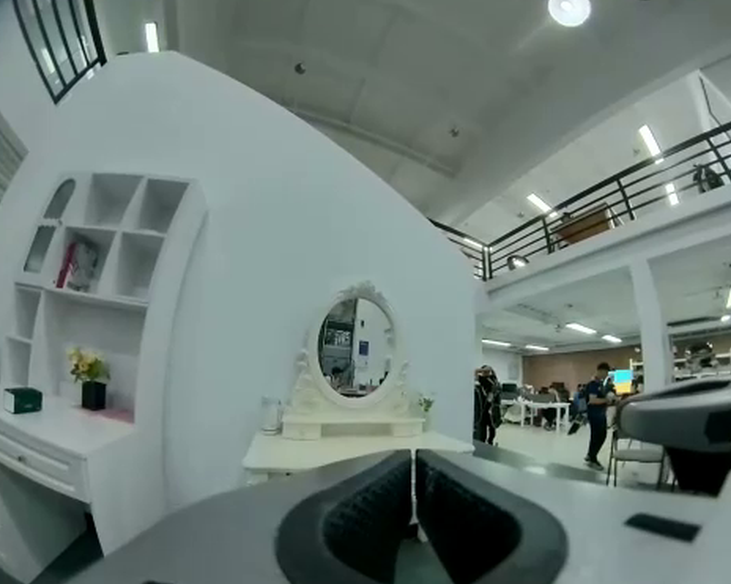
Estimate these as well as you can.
**the depth at the spot at pixel column 618, row 351 (feet)?**
13.3

**Say how far the spot at pixel column 563, row 298 is from the spot at pixel column 618, row 351. Measure in feet.**
13.0

**distance from camera to the spot at pixel column 267, row 375 (feet)?**
3.7

**Length of the straight line joining the spot at pixel column 246, row 340 and the spot at pixel column 487, row 405 (feet)?**
13.1

**Give the depth of the spot at pixel column 563, row 298 relative to the camera. Measure in feet.**
10.1

